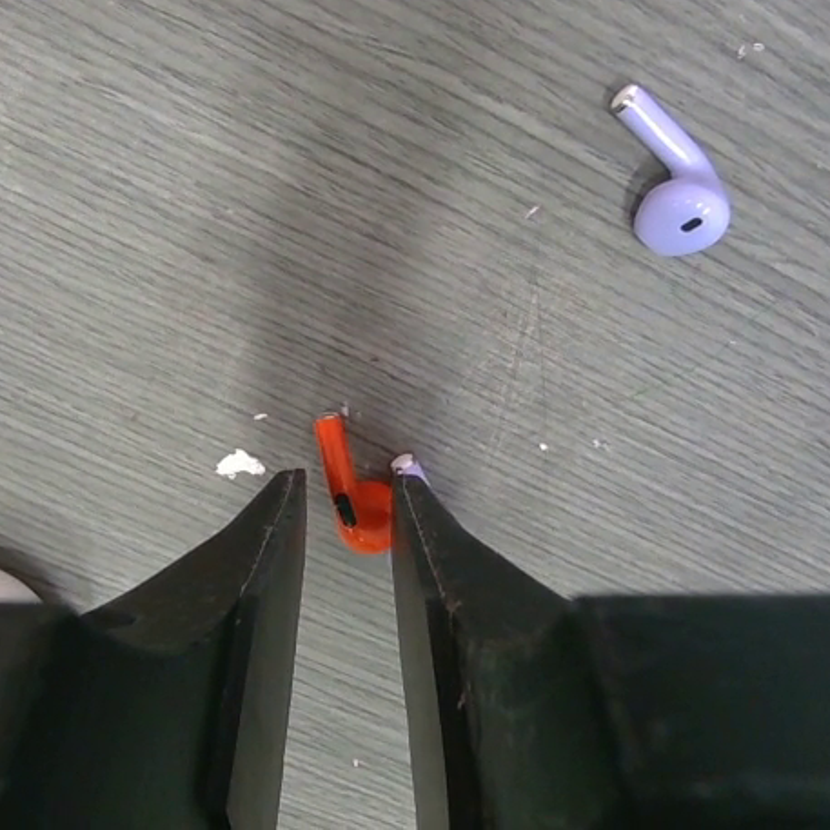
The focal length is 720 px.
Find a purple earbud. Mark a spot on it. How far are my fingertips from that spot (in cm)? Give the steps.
Where the fingertips would meet: at (346, 488), depth ≈ 14.9 cm
Purple earbud: at (683, 217), depth ≈ 12.9 cm
Ahead = object depth - fingertip depth = 12.9 - 14.9 = -2.0 cm
Right of the fingertips ≈ 6.2 cm
Down from the fingertips ≈ -5.2 cm
Total distance = sqrt(ahead^2 + right^2 + down^2) = sqrt((-2.0)^2 + 6.2^2 + (-5.2)^2) = 8.3 cm
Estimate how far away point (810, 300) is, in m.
0.146
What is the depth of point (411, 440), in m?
0.157
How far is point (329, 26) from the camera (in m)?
0.129
